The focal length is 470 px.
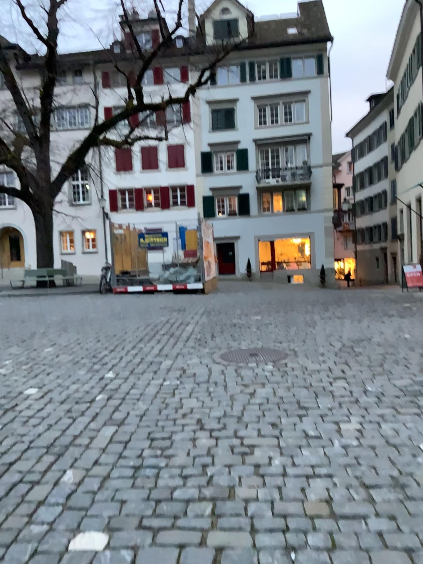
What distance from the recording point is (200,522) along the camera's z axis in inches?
87.0

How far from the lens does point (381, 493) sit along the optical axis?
2436mm

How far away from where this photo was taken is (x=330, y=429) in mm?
3262

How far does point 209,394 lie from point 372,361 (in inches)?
73.2

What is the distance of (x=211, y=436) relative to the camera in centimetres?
323

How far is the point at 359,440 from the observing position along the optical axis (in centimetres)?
307

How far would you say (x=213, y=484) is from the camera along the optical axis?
8.45 ft

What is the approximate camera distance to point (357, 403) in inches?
147

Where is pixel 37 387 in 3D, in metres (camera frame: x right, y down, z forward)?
(-1.63, 1.05, 4.43)

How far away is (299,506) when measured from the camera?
233 centimetres

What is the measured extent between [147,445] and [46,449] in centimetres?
66

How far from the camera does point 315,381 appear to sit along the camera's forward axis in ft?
14.3

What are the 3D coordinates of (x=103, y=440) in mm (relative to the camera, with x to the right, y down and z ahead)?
(-730, 1124, 3213)

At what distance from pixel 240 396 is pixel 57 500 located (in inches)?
74.5

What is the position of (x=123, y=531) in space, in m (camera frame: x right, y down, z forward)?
(-0.40, 1.17, 2.16)
